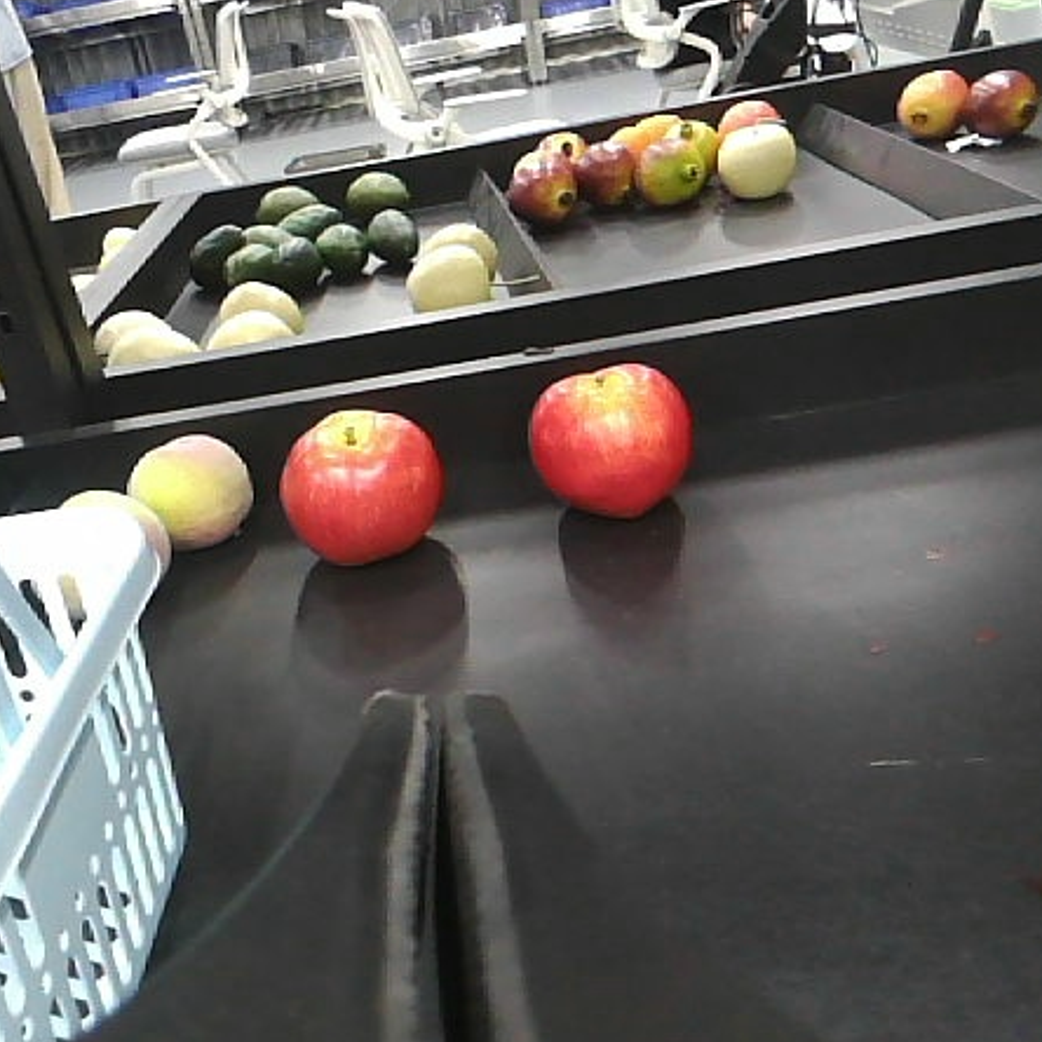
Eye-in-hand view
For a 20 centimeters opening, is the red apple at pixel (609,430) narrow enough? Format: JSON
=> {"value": true}
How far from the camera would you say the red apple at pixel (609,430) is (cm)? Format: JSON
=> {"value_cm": 67.0}
